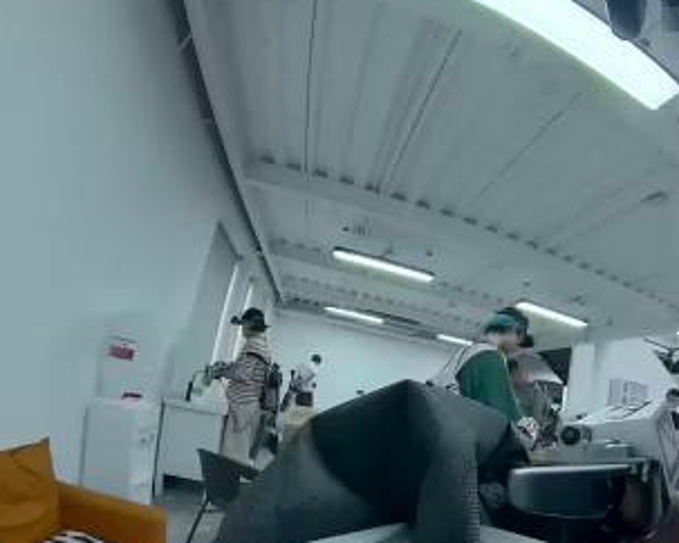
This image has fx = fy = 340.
Query: How far back from point <128, 505> is point <612, 102> along the optical axis in m?
Result: With point <128, 505> set to zero depth, point <612, 102> sits at 0.34 m.
Query: How far back from point <527, 70> is point <597, 203> along the optical axis in m?
Result: With point <527, 70> set to zero depth, point <597, 203> sits at 0.64 m.
Query: How far back from point <366, 146> is point <209, 299> along the optical axis in m?
Result: With point <366, 146> set to zero depth, point <209, 299> sits at 1.28 m.
